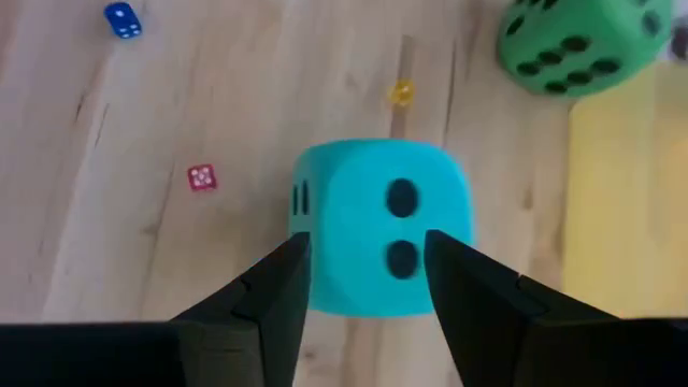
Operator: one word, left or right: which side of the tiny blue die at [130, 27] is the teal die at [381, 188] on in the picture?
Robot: right
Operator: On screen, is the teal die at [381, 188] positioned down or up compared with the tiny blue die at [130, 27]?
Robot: down
